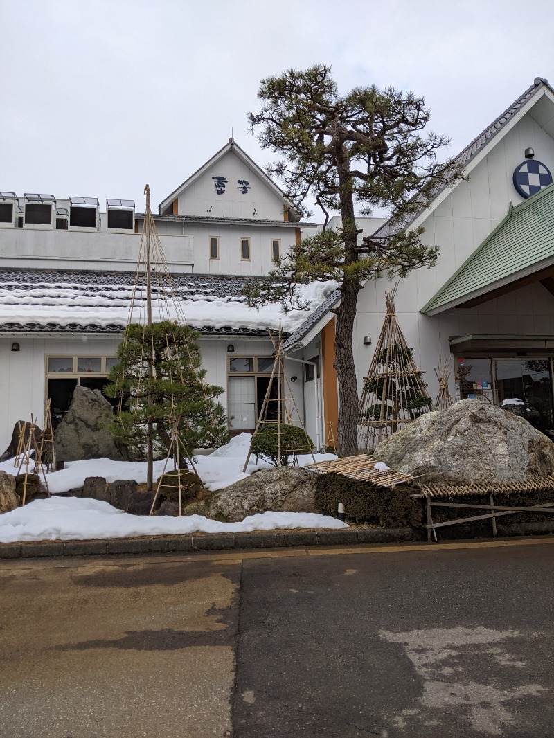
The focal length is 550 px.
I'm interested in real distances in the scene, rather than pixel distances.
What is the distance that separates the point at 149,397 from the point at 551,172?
11.6 meters

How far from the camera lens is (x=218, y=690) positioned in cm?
307

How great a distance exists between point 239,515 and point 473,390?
23.3 ft

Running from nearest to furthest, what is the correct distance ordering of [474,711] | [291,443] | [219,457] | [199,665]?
1. [474,711]
2. [199,665]
3. [291,443]
4. [219,457]

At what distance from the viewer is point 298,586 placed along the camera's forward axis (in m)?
4.95

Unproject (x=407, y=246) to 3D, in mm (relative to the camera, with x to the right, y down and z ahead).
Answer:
(2220, -2090, 9289)

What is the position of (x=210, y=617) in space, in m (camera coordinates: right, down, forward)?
(-0.52, 1.93, 4.23)

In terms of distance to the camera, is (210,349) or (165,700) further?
(210,349)

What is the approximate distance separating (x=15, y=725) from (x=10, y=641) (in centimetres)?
126

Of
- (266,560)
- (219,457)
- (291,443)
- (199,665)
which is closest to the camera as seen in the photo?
(199,665)

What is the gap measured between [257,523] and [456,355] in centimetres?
722

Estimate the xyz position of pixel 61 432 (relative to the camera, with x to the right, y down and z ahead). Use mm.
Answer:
(-4085, 1200, 10344)

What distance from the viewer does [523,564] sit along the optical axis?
545cm

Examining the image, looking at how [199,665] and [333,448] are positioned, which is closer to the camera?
[199,665]

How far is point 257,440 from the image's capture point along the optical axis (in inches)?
354

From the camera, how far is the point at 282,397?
42.6 feet

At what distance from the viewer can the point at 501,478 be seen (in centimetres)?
690

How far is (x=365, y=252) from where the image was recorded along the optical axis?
31.8 ft

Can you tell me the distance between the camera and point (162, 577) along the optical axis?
212 inches

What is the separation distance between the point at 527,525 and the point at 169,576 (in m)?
4.46

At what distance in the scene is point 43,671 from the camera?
339 centimetres

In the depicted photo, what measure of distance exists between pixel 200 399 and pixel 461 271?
737 centimetres
